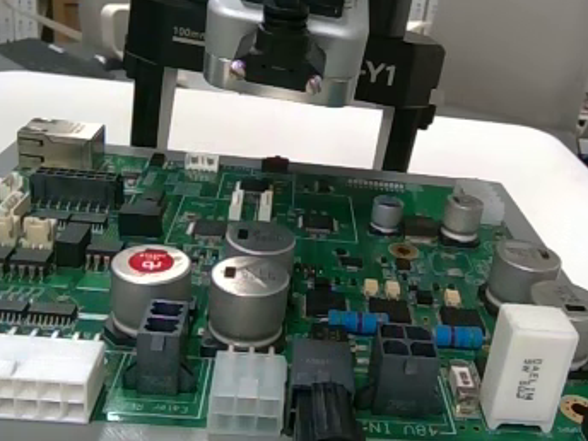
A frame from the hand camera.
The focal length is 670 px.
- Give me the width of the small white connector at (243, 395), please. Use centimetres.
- 1.4 centimetres
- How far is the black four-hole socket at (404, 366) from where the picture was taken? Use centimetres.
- 13.6 centimetres
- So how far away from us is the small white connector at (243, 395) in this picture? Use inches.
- 5.0 inches
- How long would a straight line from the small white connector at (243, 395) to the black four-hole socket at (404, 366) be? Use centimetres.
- 3.2 centimetres
